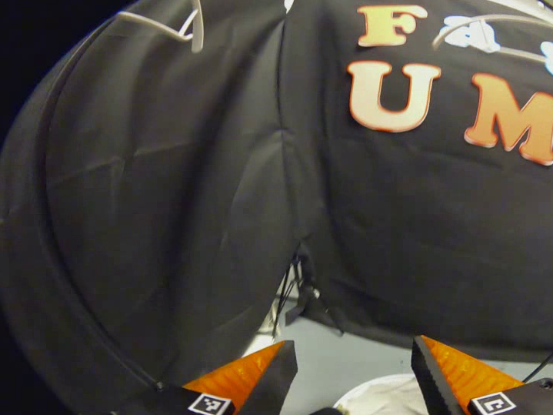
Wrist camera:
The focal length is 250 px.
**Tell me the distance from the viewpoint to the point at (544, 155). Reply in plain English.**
Seen from the camera, the point at (544, 155) lies at a depth of 0.386 m.

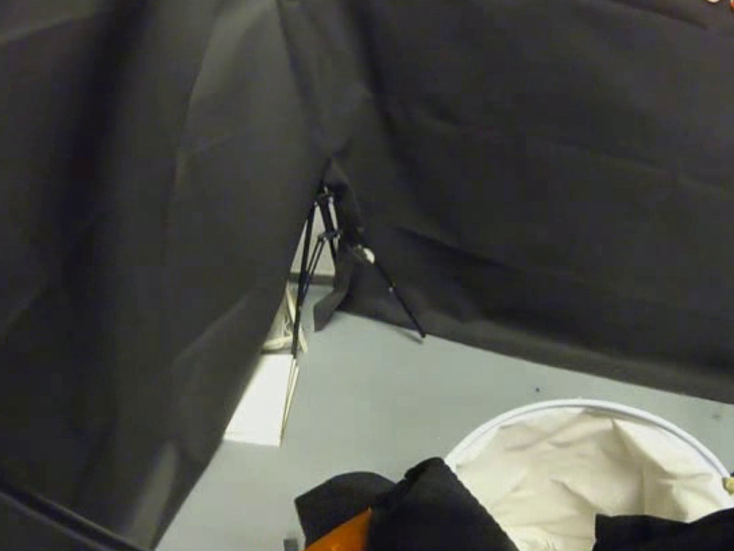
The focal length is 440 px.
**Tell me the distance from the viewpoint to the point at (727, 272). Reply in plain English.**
Seen from the camera, the point at (727, 272) lies at a depth of 0.653 m.

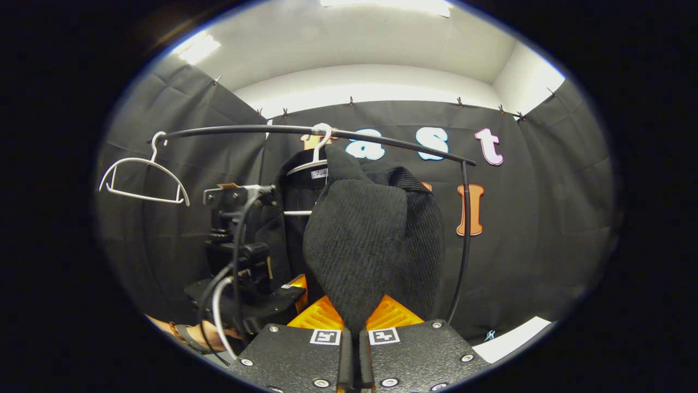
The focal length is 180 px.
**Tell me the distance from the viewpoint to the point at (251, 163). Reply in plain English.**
Seen from the camera, the point at (251, 163) lies at a depth of 1.054 m.

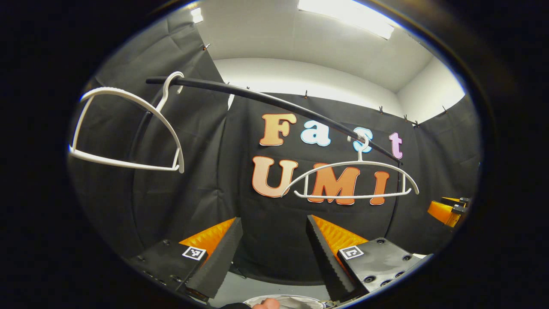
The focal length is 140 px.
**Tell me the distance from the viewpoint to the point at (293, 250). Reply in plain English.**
Seen from the camera, the point at (293, 250) lies at a depth of 0.733 m.

